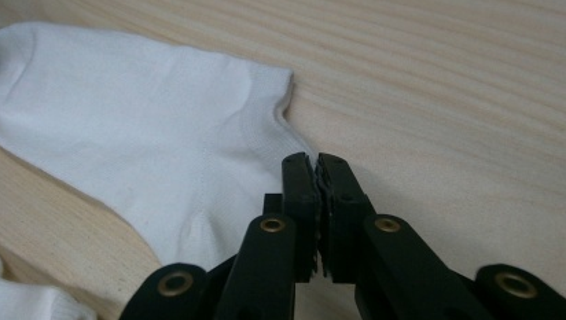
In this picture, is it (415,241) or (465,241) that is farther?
(465,241)

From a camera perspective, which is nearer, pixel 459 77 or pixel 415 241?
pixel 415 241

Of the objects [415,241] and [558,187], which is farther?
[558,187]

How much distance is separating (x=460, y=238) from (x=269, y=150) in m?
0.072

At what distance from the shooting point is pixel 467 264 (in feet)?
0.323

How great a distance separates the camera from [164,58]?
135 mm

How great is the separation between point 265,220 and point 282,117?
5.1cm

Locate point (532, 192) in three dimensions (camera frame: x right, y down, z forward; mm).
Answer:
(88, 12, 104)

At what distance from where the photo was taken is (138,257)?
0.114 metres

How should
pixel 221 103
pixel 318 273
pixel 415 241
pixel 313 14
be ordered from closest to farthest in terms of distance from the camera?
pixel 415 241, pixel 318 273, pixel 221 103, pixel 313 14

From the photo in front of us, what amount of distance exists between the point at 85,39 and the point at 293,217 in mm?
139

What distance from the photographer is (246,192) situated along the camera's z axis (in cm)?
9.8

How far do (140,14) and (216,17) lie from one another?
0.044 meters

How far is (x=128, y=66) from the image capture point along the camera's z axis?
0.134 m

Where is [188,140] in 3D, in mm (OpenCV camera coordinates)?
(-36, -7, 115)

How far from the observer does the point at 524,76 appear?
0.120m

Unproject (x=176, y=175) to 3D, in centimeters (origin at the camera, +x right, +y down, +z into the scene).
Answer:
(-3.8, 0.5, 10.6)

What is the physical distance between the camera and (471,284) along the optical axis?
0.062 metres

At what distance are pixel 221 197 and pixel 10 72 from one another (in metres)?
0.132

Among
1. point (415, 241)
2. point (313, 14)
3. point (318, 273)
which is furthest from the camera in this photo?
point (313, 14)

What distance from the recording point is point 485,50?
0.416 feet

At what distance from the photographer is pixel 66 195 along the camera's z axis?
0.127 metres

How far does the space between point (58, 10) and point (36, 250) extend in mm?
136
